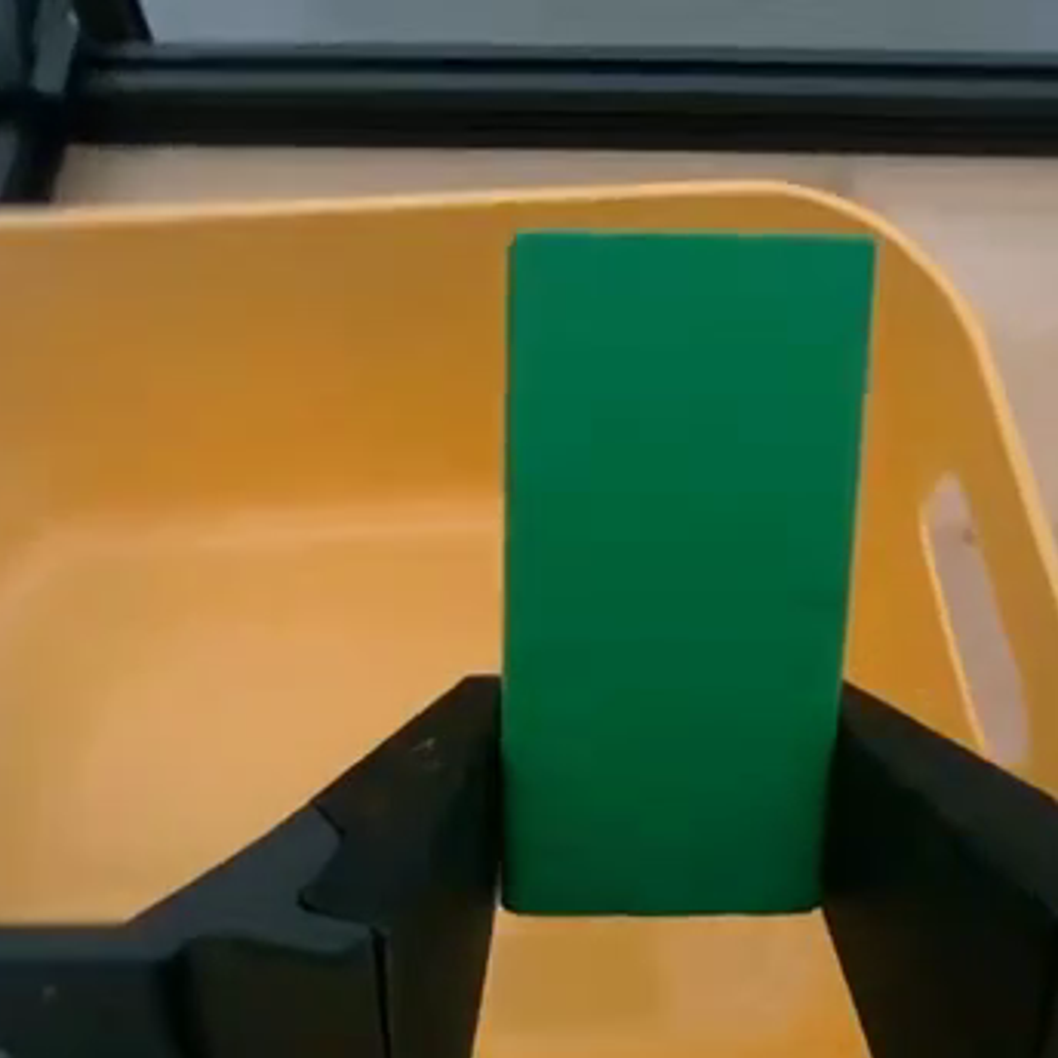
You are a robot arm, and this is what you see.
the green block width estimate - 30 millimetres
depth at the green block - 87 millimetres
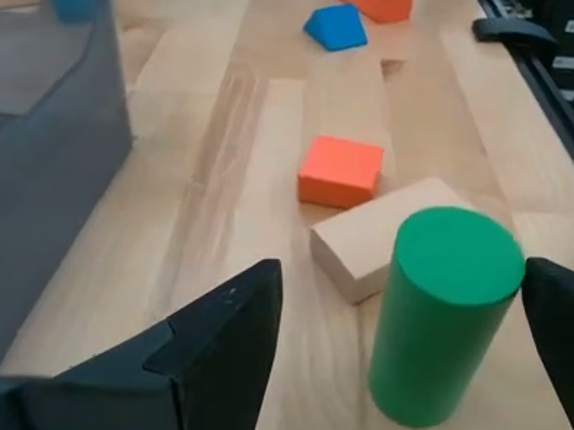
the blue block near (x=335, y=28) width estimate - 36 millimetres
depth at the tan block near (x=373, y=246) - 166 millimetres
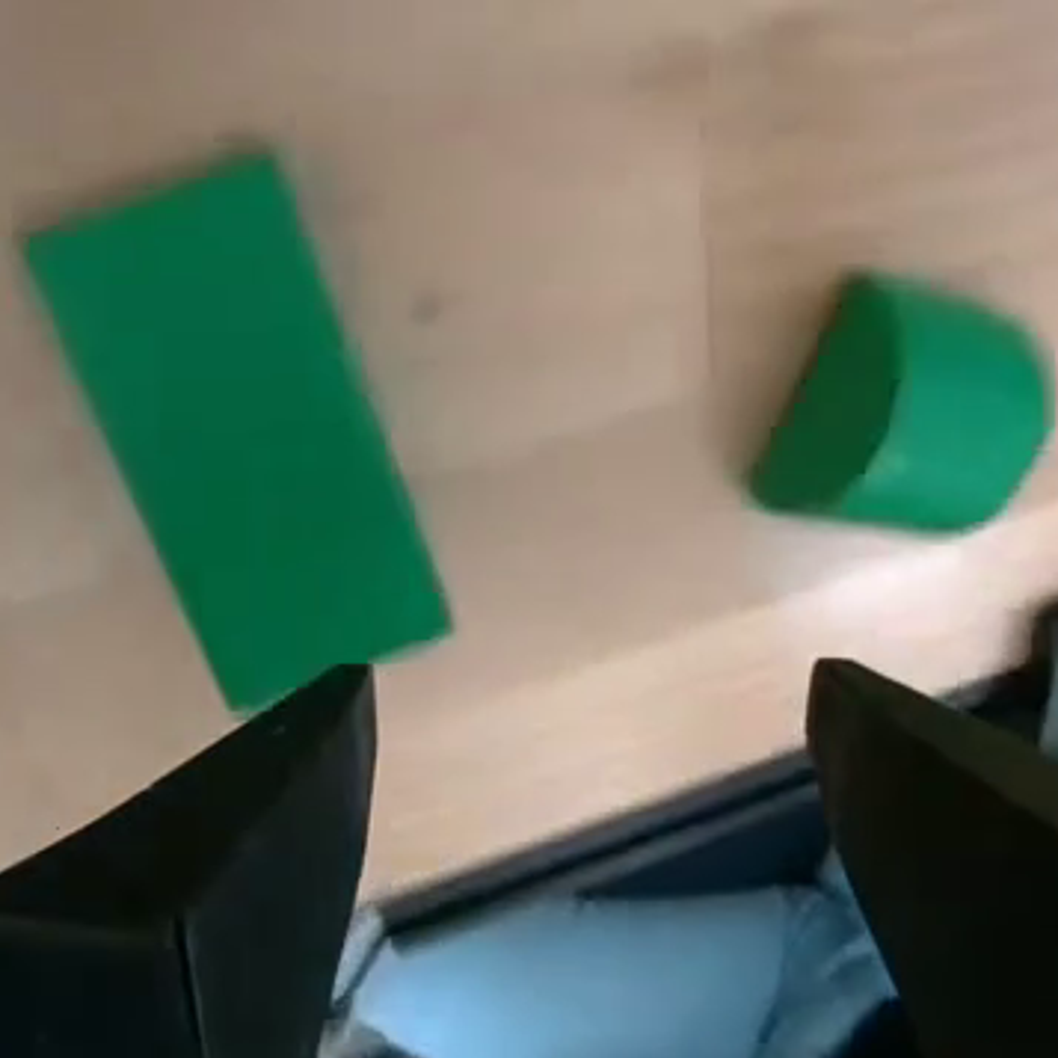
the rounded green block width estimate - 37 millimetres
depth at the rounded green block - 134 millimetres
